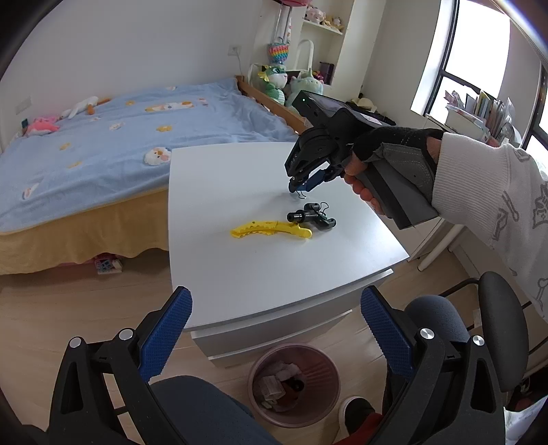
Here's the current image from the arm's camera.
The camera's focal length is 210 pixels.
When you look at this photo, can you tell me which of the two, the spot at pixel (x=414, y=205) or the spot at pixel (x=230, y=80), is positioned farther away from the camera that took it?

the spot at pixel (x=230, y=80)

What is the depth value of the spot at pixel (x=348, y=383) (mm)?

541 millimetres

For my depth test, please say which of the spot at pixel (x=395, y=342) and the spot at pixel (x=383, y=279) is the farther object.

the spot at pixel (x=383, y=279)

In this picture, how far from the camera is the spot at pixel (x=321, y=150) (mm)?

225 millimetres

is the spot at pixel (x=245, y=301) further away than 300 millimetres from cam

no

